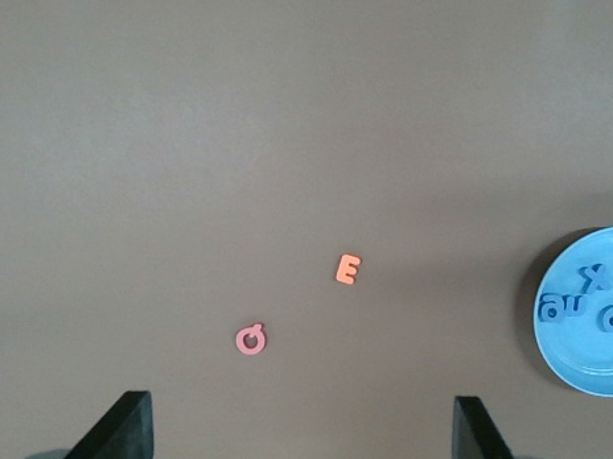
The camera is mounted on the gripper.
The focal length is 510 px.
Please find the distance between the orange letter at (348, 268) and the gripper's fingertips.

41.6 cm

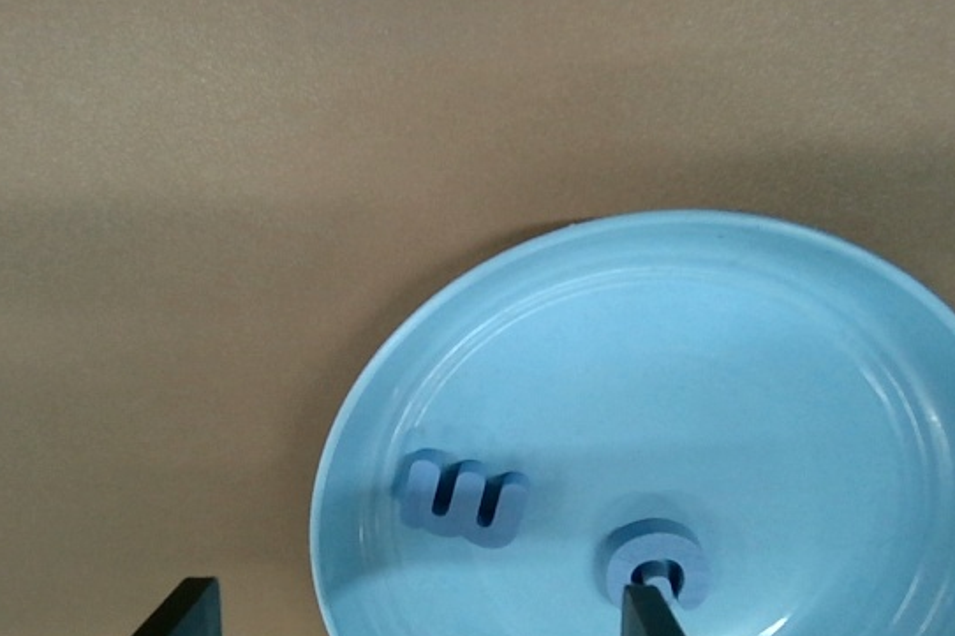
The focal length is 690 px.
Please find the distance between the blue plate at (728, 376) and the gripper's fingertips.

10.7 cm

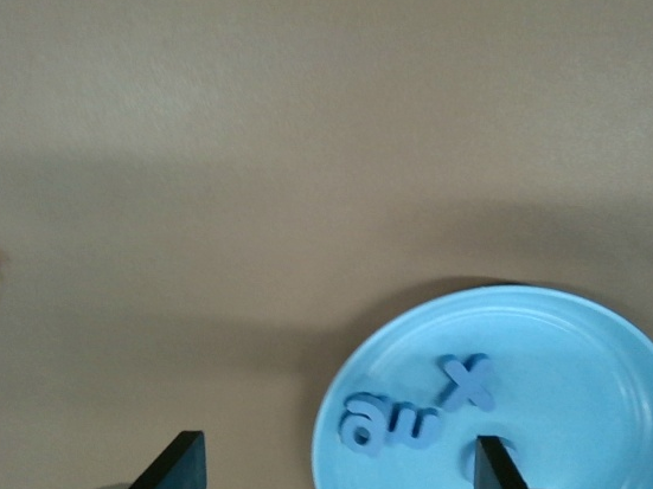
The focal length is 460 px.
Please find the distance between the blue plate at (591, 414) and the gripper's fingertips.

16.2 cm

